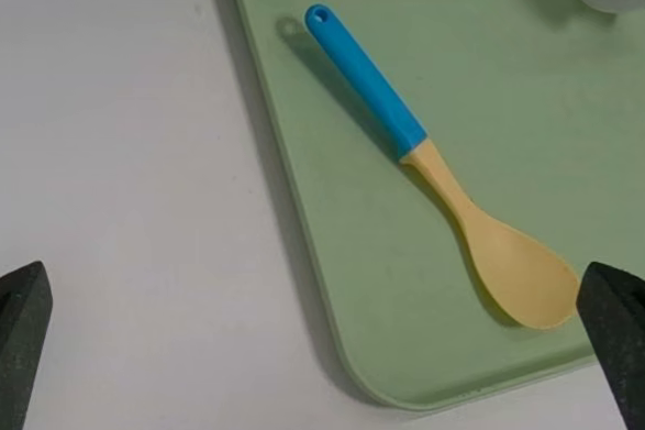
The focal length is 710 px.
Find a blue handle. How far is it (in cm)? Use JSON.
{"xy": [337, 42], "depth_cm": 31.7}
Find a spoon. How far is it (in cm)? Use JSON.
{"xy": [527, 278], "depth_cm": 32.8}
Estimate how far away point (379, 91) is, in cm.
31.8
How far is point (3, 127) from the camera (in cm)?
29.6
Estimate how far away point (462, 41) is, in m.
0.35
